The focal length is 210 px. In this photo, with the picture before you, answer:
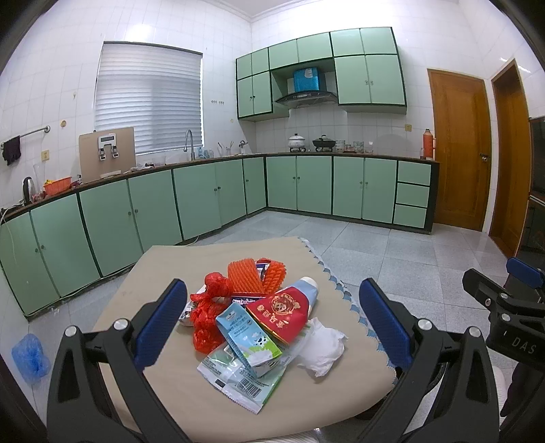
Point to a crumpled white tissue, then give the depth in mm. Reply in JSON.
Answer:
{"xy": [323, 348], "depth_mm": 265}

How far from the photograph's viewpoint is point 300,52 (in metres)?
1.99

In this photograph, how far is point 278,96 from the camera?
255.8 cm

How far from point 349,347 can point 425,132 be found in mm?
2375

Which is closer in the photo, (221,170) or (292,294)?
(292,294)

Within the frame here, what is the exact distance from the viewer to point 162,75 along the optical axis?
170.8 cm

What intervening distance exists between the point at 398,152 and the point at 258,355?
2.72 meters

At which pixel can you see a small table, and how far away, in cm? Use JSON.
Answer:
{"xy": [170, 385], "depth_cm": 21.3}

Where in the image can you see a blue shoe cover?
(29,354)

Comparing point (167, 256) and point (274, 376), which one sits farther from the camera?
point (167, 256)

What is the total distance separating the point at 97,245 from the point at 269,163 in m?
2.20

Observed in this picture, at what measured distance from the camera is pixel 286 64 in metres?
2.15

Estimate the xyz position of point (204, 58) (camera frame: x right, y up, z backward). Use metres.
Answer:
(-0.955, 2.259, -2.086)

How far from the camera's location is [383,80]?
1.64 meters

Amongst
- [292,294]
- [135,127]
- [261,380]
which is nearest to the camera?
[261,380]

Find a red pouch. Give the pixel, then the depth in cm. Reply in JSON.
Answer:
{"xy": [284, 312], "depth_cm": 30.1}

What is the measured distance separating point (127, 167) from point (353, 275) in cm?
199.4

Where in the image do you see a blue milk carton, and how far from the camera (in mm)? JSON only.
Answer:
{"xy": [248, 337], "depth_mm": 277}

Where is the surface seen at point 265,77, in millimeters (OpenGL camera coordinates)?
(-121, 2025, -2379)

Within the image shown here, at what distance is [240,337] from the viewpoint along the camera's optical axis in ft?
0.91

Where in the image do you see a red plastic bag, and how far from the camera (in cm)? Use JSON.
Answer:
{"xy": [207, 314], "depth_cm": 31.2}

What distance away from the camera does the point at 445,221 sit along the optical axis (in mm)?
2044

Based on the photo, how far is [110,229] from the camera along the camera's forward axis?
1.23 meters
